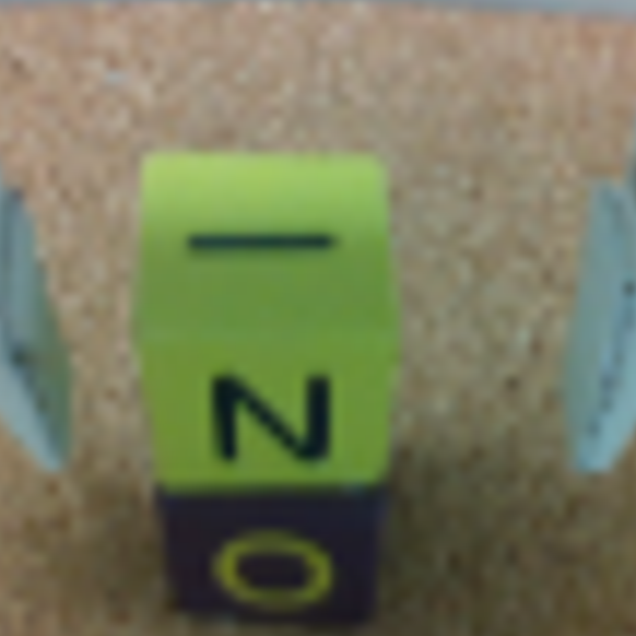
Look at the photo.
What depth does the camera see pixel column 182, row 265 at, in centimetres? Somewhere near 15.6 cm.
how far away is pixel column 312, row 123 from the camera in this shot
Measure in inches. Its depth is about 10.9 in.
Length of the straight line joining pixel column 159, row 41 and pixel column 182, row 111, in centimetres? My estimate is 2.4 cm.
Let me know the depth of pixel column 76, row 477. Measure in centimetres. Estimated at 22.3 cm.
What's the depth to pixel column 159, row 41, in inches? Roughly 11.5 in.
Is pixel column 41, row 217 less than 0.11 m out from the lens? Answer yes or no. No.
